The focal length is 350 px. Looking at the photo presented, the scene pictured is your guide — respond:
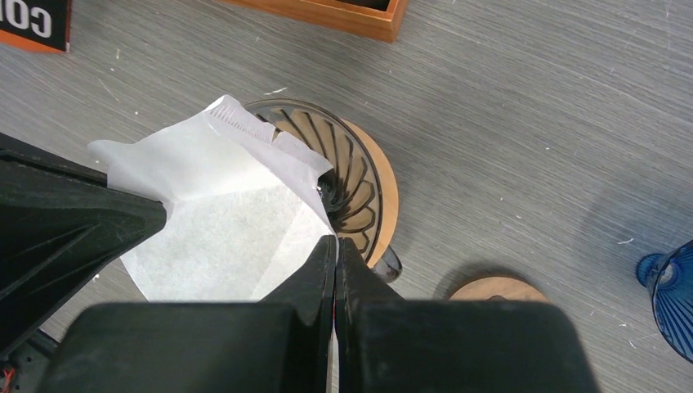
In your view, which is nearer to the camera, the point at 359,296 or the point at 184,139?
the point at 359,296

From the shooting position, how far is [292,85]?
0.345 meters

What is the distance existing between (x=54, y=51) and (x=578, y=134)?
0.535 metres

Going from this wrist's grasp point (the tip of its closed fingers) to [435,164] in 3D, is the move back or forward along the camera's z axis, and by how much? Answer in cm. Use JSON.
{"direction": "forward", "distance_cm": 17.5}

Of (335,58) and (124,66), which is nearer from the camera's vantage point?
(335,58)

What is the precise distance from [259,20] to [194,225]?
10.46 inches

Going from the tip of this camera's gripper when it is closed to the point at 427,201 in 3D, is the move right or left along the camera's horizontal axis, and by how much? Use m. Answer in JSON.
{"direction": "right", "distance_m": 0.082}

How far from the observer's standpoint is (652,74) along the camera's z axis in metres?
0.289

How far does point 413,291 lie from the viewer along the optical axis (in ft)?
1.098

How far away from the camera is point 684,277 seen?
0.767 feet

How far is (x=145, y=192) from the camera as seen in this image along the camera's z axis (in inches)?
5.70

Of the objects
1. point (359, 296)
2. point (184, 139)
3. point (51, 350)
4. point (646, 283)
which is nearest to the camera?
point (359, 296)

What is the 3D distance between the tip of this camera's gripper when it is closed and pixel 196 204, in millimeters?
65

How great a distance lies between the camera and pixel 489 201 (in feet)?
1.042

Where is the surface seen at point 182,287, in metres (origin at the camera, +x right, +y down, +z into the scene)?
(-0.076, 0.041, 0.167)

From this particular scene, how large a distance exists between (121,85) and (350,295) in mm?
410

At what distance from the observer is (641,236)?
29.7cm

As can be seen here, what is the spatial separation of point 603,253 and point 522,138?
12.1 centimetres

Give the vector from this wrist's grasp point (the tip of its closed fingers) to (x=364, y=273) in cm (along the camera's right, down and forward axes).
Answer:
(0.9, 0.2, -4.9)

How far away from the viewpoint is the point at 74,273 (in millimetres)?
127

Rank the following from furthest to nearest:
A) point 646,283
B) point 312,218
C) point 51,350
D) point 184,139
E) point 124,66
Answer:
1. point 51,350
2. point 124,66
3. point 646,283
4. point 312,218
5. point 184,139

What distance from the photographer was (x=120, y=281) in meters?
0.394

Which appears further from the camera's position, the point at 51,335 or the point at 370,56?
the point at 51,335

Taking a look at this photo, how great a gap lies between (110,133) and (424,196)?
0.344 meters

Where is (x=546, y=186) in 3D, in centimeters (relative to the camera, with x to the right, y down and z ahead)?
(17.9, -1.3, 30.8)

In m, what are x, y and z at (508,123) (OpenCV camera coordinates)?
(0.147, -0.069, 0.311)

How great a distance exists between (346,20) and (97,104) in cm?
29.0
